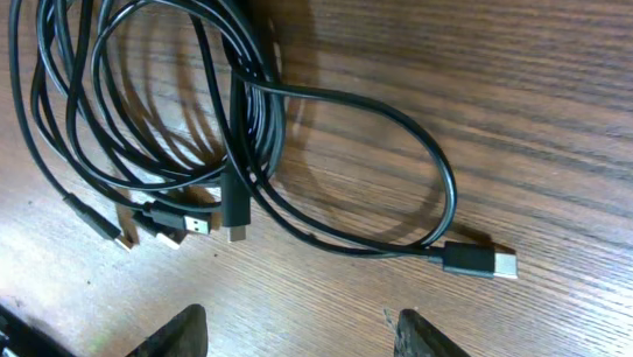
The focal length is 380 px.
distance the surface at [498, 314] to the surface at [268, 174]: 4.0 inches.
depth of the surface at [412, 232]: 5.6 inches.
closest between the surface at [498, 314] and the surface at [310, 204]: The surface at [498, 314].
estimated 3D distance, the surface at [310, 204] to the surface at [632, 214]: 4.1 inches.
the surface at [268, 174] camera range: 6.1 inches.
